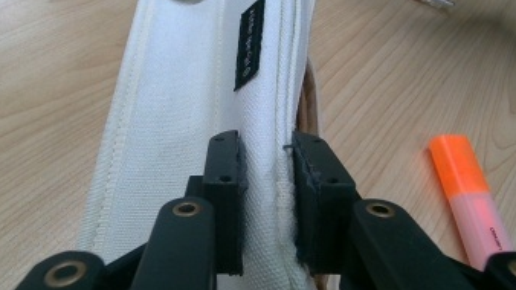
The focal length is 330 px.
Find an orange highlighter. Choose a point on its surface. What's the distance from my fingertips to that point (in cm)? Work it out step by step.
Where the fingertips would meet: pixel (273, 170), depth: about 11.2 cm
Orange highlighter: pixel (483, 234), depth: about 18.2 cm
Forward = object depth - fingertip depth = 18.2 - 11.2 = 7.0 cm
Right of the fingertips: about 12.3 cm
Down from the fingertips: about 3.6 cm
Straight-line distance = sqrt(forward^2 + right^2 + down^2) = sqrt(7.0^2 + 12.3^2 + 3.6^2) = 14.6 cm
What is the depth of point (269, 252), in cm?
9.3
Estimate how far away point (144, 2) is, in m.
0.22
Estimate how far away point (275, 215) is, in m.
0.10
